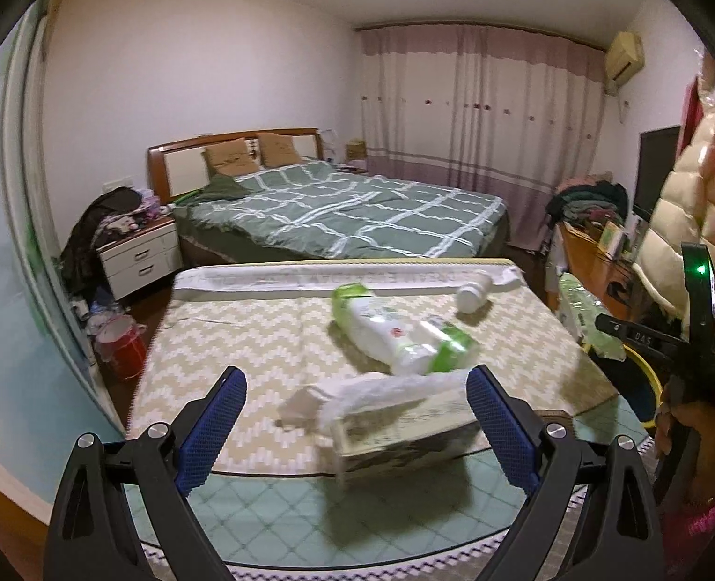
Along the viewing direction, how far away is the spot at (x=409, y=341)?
11.6in

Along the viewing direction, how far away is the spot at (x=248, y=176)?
77.9in

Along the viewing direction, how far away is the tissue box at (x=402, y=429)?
6.9in

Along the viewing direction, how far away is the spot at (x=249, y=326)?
14.5in

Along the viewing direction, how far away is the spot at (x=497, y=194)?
105.8in

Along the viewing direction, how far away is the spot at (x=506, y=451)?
2.9in

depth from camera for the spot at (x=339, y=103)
118.2in

